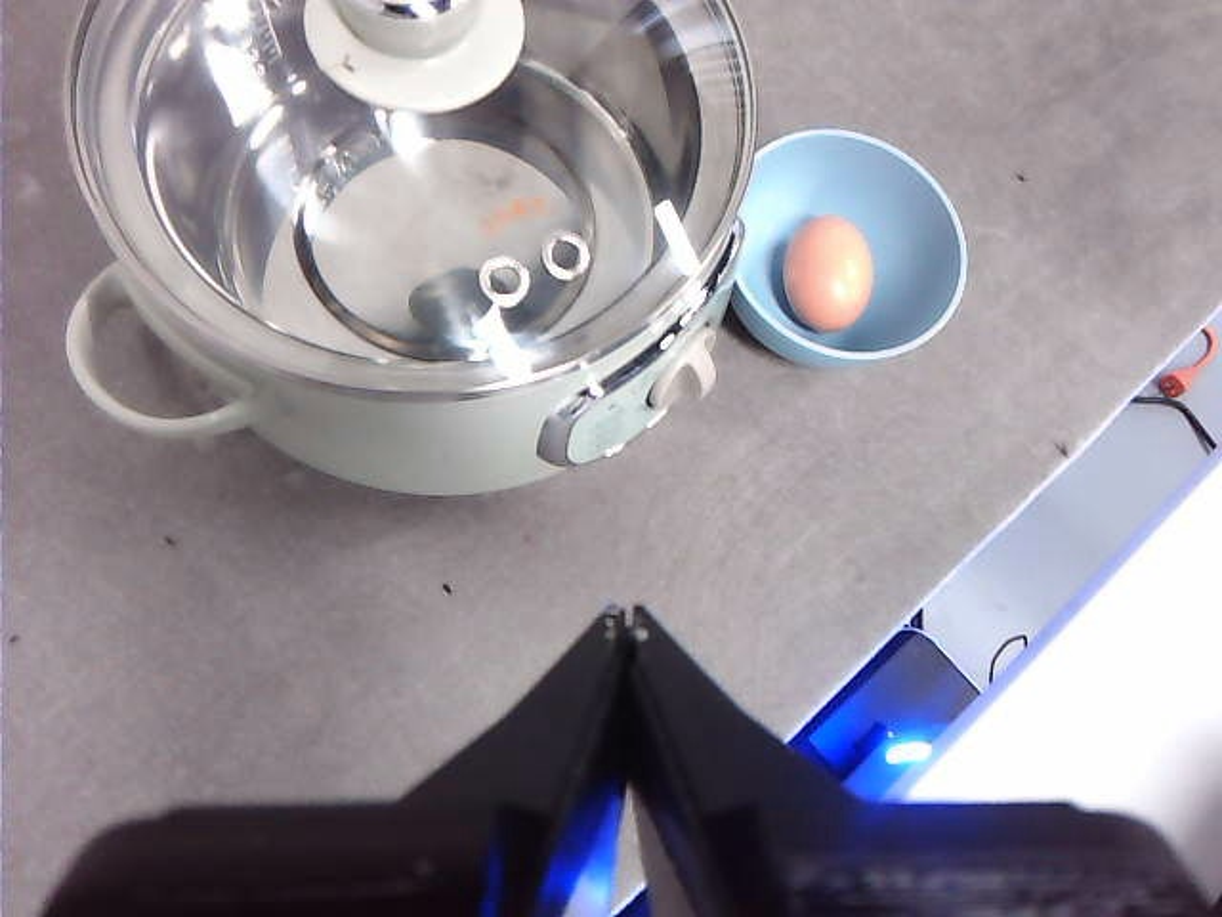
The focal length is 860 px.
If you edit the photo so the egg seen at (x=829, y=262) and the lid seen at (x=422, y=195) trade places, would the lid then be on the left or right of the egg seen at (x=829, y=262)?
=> right
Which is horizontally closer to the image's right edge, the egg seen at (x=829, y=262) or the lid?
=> the egg
